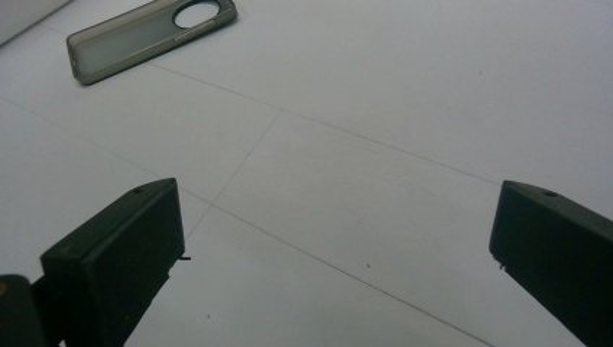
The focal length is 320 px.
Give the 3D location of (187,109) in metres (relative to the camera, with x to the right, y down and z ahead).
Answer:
(-0.099, -0.054, 0.263)

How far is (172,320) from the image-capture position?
0.582 ft

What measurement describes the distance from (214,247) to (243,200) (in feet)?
0.118

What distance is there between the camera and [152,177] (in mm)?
231

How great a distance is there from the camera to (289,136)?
23.7 cm

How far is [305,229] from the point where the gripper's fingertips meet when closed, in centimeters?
9.0

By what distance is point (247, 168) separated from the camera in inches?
8.90

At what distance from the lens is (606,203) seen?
0.609 ft

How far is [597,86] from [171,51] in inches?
14.19

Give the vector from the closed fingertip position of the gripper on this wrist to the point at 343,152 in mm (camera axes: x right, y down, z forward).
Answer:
(18, -21, 112)

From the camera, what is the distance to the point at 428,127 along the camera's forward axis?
8.99 inches

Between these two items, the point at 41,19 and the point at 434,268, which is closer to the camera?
the point at 434,268

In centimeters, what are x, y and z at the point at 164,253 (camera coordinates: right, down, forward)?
(-3.6, 2.1, 8.0)

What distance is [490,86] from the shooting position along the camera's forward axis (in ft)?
0.796

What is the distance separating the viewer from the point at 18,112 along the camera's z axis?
0.281 meters

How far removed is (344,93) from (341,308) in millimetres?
162

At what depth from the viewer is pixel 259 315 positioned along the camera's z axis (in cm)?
17.4

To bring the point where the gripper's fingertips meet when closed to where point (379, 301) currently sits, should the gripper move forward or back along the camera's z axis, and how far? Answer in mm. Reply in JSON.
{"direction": "forward", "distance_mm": 59}

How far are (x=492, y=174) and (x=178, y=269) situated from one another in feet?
0.682

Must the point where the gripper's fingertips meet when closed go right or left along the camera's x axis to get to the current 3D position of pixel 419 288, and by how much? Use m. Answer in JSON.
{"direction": "right", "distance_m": 0.054}

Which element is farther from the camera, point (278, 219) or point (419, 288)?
point (278, 219)

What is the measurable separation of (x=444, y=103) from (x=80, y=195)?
0.280 meters

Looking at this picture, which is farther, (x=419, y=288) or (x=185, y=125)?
(x=185, y=125)

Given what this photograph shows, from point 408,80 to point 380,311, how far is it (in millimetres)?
178

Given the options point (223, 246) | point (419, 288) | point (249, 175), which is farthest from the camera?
point (249, 175)

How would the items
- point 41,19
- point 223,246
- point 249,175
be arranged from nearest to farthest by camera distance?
1. point 223,246
2. point 249,175
3. point 41,19

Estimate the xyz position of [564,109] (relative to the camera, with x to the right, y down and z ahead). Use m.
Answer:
(0.186, -0.046, 0.224)
